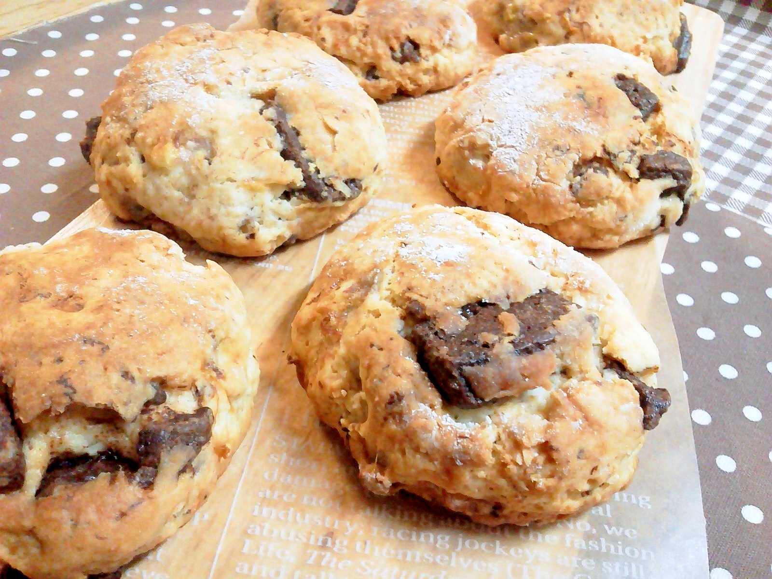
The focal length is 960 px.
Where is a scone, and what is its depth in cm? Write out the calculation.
Position in the image: (477, 366)
Endpoints: (310, 289), (641, 441)
Apparent span = √((641 − 310)² + (441 − 289)²) = 364 px
Actual span ≈ 7.5 cm
Depth = focal length × actual span / apparent span = 960 × 7.5 / 364 = 19.8 cm
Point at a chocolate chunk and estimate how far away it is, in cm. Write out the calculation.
Position in the image: (479, 340)
Endpoints: (419, 364), (569, 303)
Apparent span = √((569 − 419)² + (364 − 303)²) = 162 px
Actual span ≈ 3.3 cm
Depth = focal length × actual span / apparent span = 960 × 3.3 / 162 = 19.6 cm
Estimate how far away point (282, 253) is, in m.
0.242
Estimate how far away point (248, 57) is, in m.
0.247
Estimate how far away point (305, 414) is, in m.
0.212
